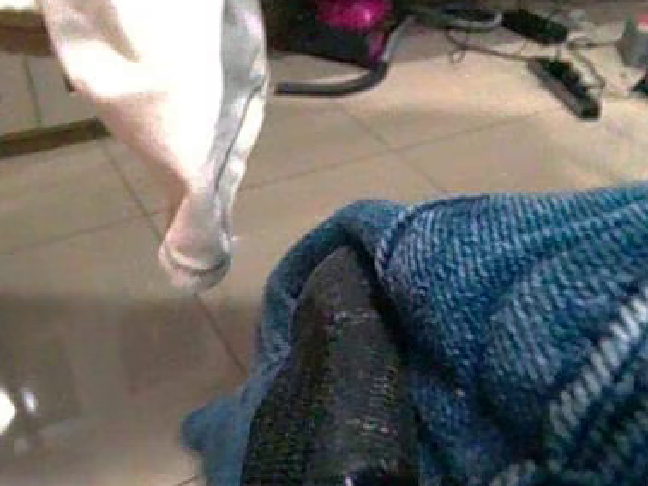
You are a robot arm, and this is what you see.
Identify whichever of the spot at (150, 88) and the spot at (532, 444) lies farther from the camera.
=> spot at (150, 88)
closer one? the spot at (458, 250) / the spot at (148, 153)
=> spot at (458, 250)
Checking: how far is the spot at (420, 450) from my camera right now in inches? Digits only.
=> 2.7
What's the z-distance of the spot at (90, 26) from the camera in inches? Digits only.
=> 9.8
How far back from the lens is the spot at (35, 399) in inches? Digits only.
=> 38.1
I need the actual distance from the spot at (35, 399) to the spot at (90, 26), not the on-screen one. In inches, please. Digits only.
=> 32.9
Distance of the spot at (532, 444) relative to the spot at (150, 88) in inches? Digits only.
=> 8.5
